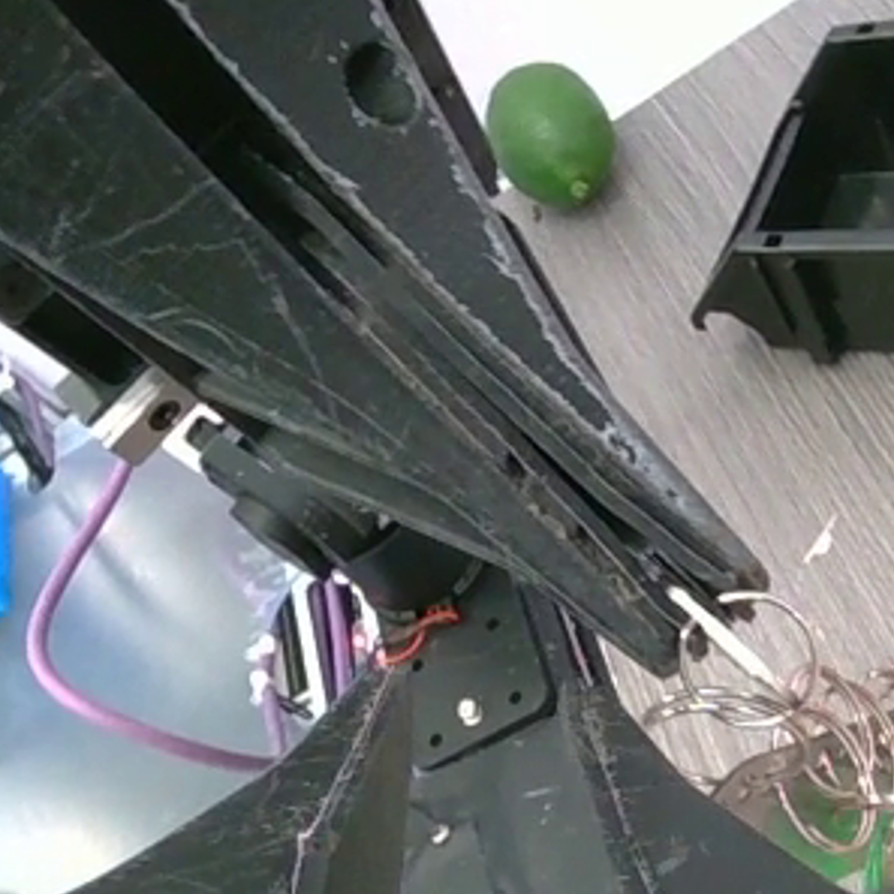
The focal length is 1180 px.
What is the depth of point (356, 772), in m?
0.109
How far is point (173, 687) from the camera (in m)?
0.611
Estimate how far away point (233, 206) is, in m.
0.126
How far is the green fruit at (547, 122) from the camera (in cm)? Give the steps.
Physical size ~ 7.8 cm
Edges: (528, 64), (575, 207)
Size in pixels = sqrt((575 - 528)**2 + (207 - 64)**2) = 151 px
Depth = focal length * physical size / size in pixels = 1180 * 7.8 / 151 = 61.0 cm
